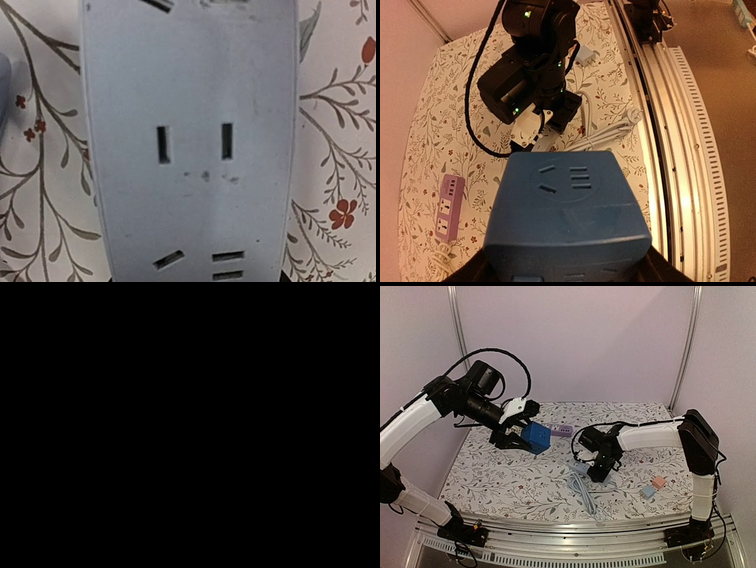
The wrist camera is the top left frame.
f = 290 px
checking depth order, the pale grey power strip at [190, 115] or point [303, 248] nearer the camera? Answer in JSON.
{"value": "pale grey power strip at [190, 115]"}
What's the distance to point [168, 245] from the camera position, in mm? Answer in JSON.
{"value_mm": 63}
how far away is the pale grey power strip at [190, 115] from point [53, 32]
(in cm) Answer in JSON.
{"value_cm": 5}
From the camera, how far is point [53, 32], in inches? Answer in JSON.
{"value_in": 3}
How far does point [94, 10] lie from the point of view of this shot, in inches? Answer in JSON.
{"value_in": 2}
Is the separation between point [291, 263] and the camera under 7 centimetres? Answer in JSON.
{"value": false}
